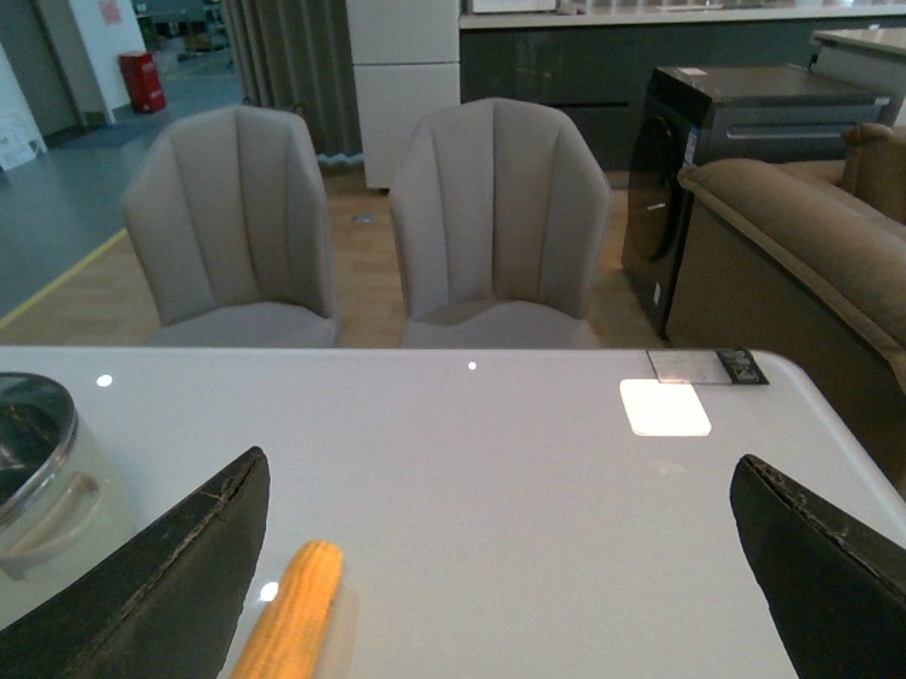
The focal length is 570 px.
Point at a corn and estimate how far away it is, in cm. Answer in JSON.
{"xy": [293, 614], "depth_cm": 39.3}
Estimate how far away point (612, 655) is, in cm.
42.4
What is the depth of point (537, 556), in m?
0.50
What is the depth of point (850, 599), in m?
0.07
